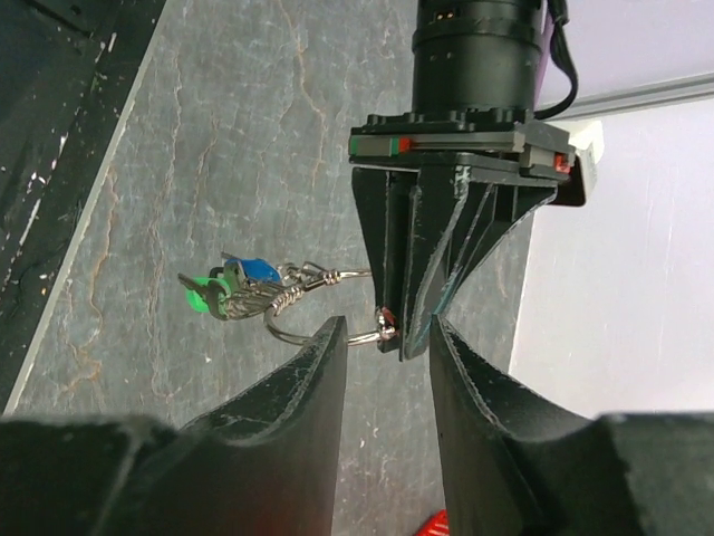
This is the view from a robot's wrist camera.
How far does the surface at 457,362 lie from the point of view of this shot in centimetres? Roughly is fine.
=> Approx. 10 cm.
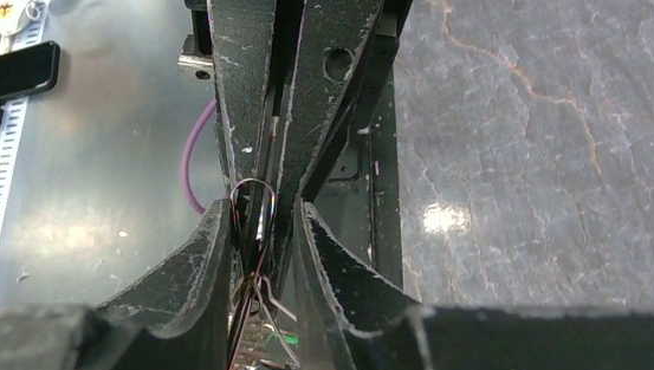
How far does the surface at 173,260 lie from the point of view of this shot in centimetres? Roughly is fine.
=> Approx. 10 cm.
